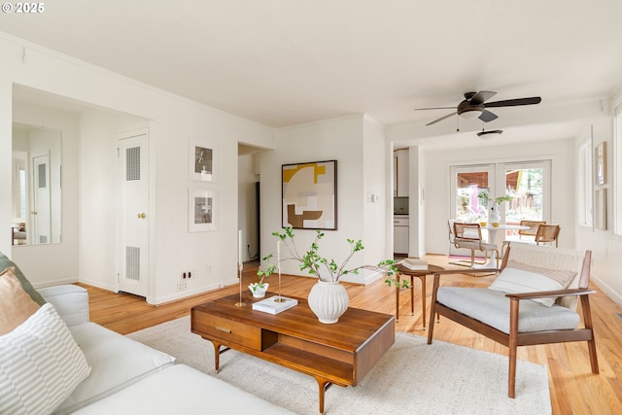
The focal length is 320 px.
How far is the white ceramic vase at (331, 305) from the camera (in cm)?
187.4
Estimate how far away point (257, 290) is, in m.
2.428
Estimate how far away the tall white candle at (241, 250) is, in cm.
225.6
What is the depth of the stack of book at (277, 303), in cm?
217.2
